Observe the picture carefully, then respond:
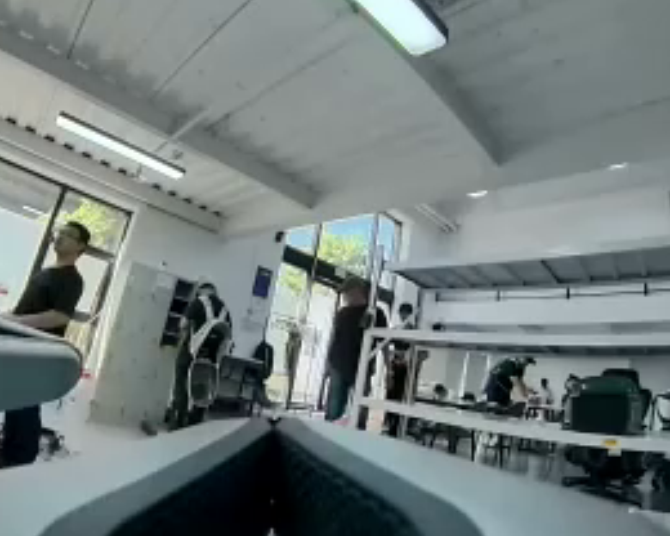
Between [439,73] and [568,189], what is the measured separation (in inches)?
187.73

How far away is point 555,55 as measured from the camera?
177.5cm

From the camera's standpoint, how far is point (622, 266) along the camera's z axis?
1.837 metres

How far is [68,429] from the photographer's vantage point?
2932mm

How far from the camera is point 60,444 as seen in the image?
2.476 meters

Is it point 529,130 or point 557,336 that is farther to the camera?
point 529,130

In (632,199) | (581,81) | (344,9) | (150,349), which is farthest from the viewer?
(632,199)

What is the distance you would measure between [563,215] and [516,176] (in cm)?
411.9

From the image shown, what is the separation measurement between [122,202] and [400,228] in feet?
16.380

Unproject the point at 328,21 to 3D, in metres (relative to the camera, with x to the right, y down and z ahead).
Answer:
(-0.003, -1.279, 1.795)

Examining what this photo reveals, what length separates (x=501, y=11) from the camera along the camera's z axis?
1582 mm

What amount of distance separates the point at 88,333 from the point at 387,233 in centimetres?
521.8

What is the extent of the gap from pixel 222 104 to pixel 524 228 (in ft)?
18.002

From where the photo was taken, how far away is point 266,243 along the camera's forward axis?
5.726 m

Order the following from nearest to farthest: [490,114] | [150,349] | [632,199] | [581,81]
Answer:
1. [581,81]
2. [490,114]
3. [150,349]
4. [632,199]

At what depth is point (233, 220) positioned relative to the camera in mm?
4880

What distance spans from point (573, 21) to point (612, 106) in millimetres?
754

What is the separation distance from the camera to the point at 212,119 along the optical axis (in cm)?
281.0

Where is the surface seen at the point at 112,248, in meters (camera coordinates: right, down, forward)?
(-2.774, -0.202, 4.353)

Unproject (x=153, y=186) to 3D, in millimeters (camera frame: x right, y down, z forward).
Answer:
(-2232, -987, 4371)

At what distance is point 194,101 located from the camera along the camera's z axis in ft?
8.512

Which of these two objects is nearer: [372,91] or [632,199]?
[372,91]

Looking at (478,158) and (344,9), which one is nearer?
(344,9)
